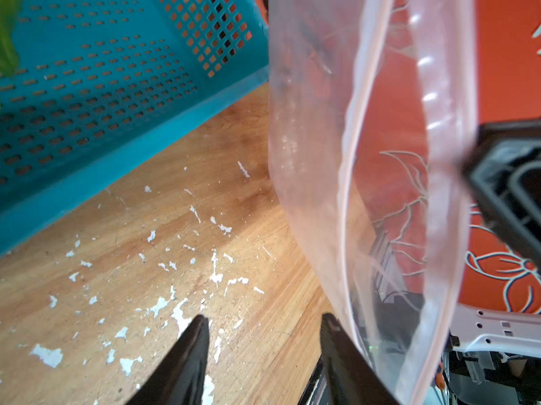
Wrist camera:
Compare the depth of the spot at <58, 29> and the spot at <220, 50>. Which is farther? The spot at <220, 50>
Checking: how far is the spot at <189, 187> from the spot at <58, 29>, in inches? 7.0 inches
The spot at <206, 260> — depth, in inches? 10.1 inches
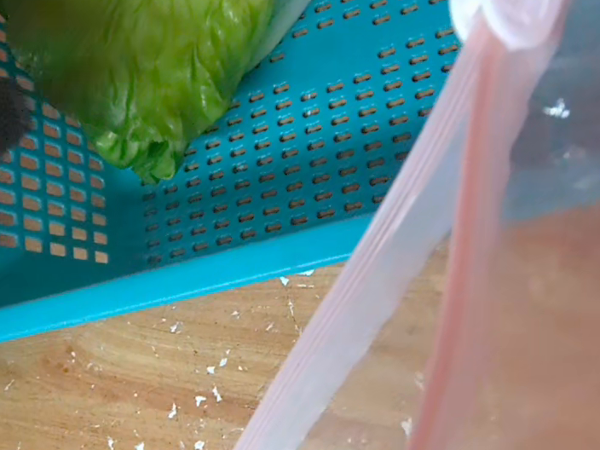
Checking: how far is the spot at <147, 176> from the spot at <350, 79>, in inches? 4.9 inches
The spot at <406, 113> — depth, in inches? 12.1 inches
